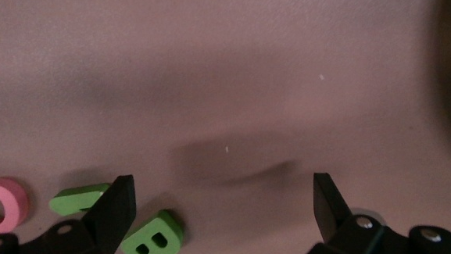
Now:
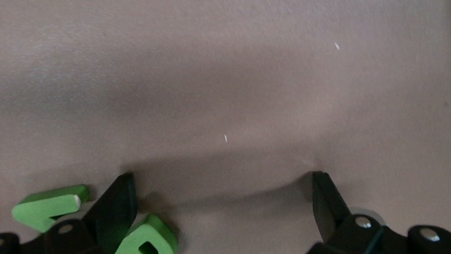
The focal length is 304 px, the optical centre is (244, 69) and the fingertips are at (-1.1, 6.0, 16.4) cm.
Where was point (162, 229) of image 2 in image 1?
[171, 222]
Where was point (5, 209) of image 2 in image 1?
[43, 200]
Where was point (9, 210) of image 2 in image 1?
[47, 201]
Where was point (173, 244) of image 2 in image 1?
[180, 235]
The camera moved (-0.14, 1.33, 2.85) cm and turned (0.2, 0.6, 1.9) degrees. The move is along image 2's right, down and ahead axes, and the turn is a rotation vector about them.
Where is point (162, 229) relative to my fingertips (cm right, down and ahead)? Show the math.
In image 1: (171, 222)
Lens distortion: small, but the parallax is too slight for a reliable depth
Estimated depth ≈ 14.4 cm
Right of the camera = (x − centre x) × depth / focal length = (162 − 244) × 14.4 / 304 = -3.9 cm
Down from the camera = (y − centre y) × depth / focal length = (229 − 69) × 14.4 / 304 = 7.6 cm
From the fingertips = (right, down, depth) − fingertips = (-3.9, 7.6, 14.4) − (-1.1, 6.0, 16.4) = (-2.8, 1.6, -2.0) cm
Is that point where the fingertips would close? maybe
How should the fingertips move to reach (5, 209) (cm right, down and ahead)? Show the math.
In image 1: (43, 200)
Lens distortion: small
Without the rotation = (43, 200) rotated by (-0.2, -0.6, -1.9) degrees = (43, 209)
Disparity in x = 43 − 5 = 38 px
Pixels from centre = 43 − 244 = -201 px
Depth = (focal length × move right − pixels from centre × move ahead) / disparity = (304 × (-0.14) − (-201) × 2.85) / 38 = (-42.56 − (-572.85)) / 38 = 530.29 / 38 = 14.0 cm
Right of the camera = (x − centre x) × depth / focal length = (5 − 244) × 14.0 / 304 = -11.0 cm
Down from the camera = (y − centre y) × depth / focal length = (209 − 69) × 14.0 / 304 = 6.4 cm
From the fingertips = (right, down, depth) − fingertips = (-11.0, 6.4, 14.0) − (-1.1, 6.0, 16.4) = (-9.9, 0.4, -2.4) cm
Is that point where the fingertips would close? no
